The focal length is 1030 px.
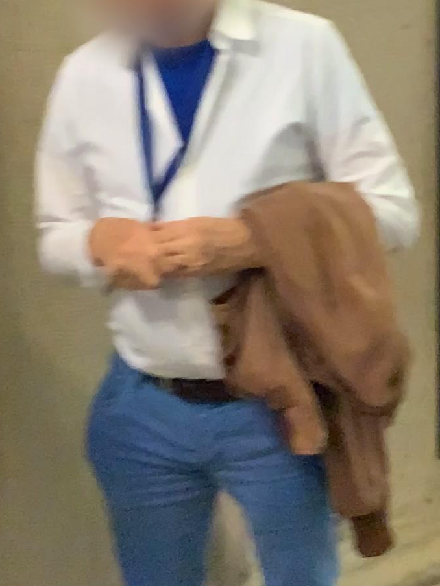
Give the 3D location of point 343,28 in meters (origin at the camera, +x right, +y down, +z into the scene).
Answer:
(0.26, -0.56, 2.13)

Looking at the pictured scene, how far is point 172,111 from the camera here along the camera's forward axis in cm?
151

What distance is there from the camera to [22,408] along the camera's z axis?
2.07 metres

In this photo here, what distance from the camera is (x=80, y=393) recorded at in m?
2.15

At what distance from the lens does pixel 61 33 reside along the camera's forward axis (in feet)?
6.40

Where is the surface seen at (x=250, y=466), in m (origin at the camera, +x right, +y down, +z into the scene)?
(0.05, 0.26, 1.59)

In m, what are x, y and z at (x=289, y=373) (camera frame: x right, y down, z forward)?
(0.09, 0.11, 1.40)

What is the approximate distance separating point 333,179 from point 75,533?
109 centimetres

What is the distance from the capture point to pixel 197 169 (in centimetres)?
150

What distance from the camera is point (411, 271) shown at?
2324 mm

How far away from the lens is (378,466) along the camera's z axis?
59.5 inches

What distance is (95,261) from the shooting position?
4.85ft

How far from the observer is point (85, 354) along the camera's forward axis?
84.2 inches
